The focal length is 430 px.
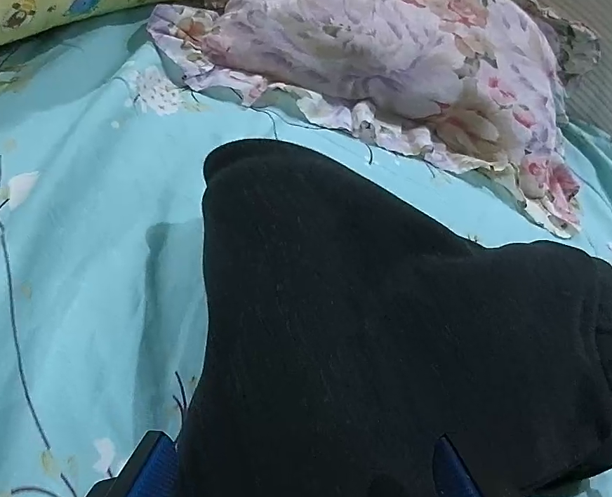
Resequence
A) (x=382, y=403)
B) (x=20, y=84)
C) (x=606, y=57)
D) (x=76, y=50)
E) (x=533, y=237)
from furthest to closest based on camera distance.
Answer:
(x=606, y=57) > (x=533, y=237) > (x=76, y=50) > (x=20, y=84) > (x=382, y=403)

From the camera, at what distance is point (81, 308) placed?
167 mm

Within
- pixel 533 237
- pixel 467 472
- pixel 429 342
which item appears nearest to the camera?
pixel 467 472

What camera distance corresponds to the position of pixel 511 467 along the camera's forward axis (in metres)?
0.13

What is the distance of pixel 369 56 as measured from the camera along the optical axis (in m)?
0.36

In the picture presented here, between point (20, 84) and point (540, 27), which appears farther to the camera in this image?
point (540, 27)

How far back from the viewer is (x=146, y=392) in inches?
6.03

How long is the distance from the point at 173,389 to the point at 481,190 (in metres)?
0.32

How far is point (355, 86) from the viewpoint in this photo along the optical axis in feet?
1.21

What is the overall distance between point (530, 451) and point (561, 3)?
522 millimetres

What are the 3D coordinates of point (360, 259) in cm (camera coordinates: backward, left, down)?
(-15.9, -2.0, 0.4)

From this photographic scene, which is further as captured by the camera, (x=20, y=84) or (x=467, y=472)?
(x=20, y=84)

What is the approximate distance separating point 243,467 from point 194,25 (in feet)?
1.21

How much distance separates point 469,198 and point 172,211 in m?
0.25

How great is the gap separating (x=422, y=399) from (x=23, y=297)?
0.16 metres

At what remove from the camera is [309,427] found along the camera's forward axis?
11.3 centimetres

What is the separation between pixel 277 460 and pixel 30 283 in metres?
0.13

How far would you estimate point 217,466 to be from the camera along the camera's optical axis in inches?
3.98

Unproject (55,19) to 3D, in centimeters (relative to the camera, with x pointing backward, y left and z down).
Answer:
(-26.2, 19.0, -18.7)

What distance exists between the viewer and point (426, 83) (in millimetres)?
365

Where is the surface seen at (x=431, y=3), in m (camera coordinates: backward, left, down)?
(-0.376, -0.124, -0.252)

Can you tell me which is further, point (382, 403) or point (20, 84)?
point (20, 84)

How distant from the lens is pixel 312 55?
35.6cm
